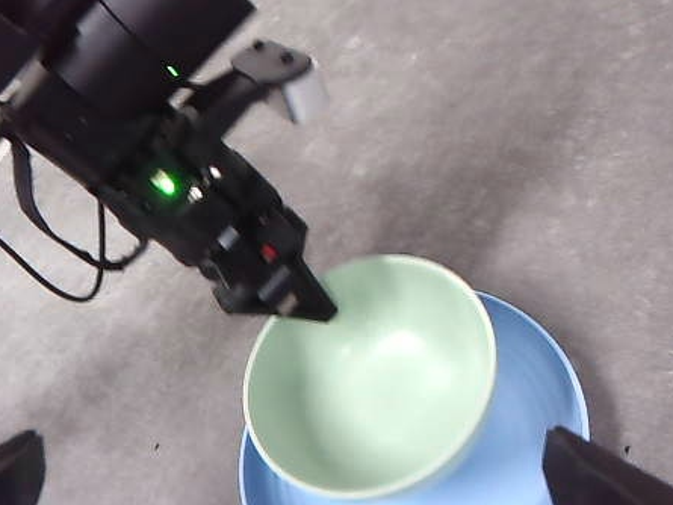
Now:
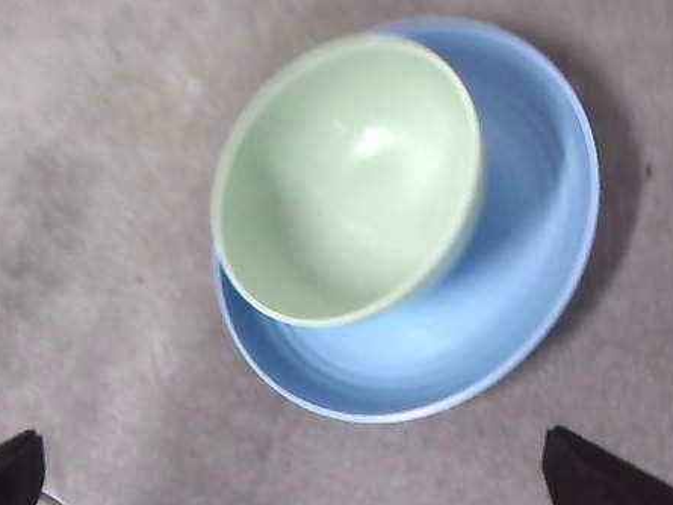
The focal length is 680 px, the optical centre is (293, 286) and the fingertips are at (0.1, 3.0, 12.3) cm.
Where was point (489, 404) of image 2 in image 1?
out of view
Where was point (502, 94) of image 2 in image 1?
[508, 352]
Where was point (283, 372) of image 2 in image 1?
out of view
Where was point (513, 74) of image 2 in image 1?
[520, 339]
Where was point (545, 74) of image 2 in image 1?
[547, 347]
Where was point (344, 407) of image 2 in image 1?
out of view
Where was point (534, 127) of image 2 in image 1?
[533, 385]
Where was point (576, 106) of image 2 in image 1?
[575, 379]
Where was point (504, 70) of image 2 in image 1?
[513, 332]
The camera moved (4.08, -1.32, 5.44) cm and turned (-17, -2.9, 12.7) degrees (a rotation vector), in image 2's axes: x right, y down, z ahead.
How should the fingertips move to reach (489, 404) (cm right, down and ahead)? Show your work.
Same point in image 1: out of view, so can't triangulate
Estimated depth ≈ 30.5 cm
Right of the camera = (x - centre x) × depth / focal length = (489 - 293) × 30.5 / 680 = 8.8 cm
Down from the camera = (y - centre y) × depth / focal length = (404 - 286) × 30.5 / 680 = 5.3 cm
From the fingertips = (right, down, depth) - fingertips = (8.8, 5.3, 30.5) - (0.1, 3.0, 12.3) = (8.7, 2.3, 18.2) cm
Between the fingers? no
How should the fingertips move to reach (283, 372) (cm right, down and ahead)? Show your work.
Same point in image 1: out of view, so can't triangulate
Estimated depth ≈ 34.5 cm
Right of the camera = (x - centre x) × depth / focal length = (283 - 293) × 34.5 / 680 = -0.5 cm
Down from the camera = (y - centre y) × depth / focal length = (372 - 286) × 34.5 / 680 = 4.4 cm
From the fingertips = (right, down, depth) - fingertips = (-0.5, 4.4, 34.5) - (0.1, 3.0, 12.3) = (-0.6, 1.4, 22.2) cm
Between the fingers? no
